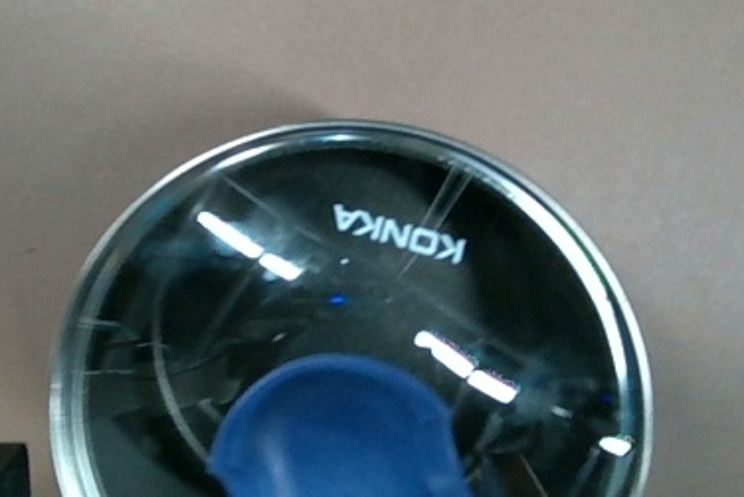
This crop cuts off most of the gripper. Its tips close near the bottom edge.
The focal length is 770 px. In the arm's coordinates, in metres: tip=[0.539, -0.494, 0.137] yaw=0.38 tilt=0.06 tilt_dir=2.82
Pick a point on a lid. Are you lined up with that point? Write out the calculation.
Lid: at (384, 244)
Spot straight below the gripper: (261, 475)
Offset right in the image ≈ 0.031 m
Offset up in the image ≈ 0.048 m
Image right, in the arm's axes = (cos(yaw), sin(yaw)) = (cos(0.38), sin(0.38)) = (0.929, 0.371)
Image up, in the arm's axes = (-sin(yaw), cos(yaw)) = (-0.371, 0.929)
Move = offset right * image right + offset up * image up = 0.031 * (0.929, 0.371) + 0.048 * (-0.371, 0.929) = (0.011, 0.056) m
Target = tip + move = (0.539, -0.494) + (0.011, 0.056) = (0.550, -0.438) m
Distance to move = sqrt(0.011^2 + 0.056^2) = 0.057 m
Lined up (within 0.02 m)? 0.057 >= 0.02, so no
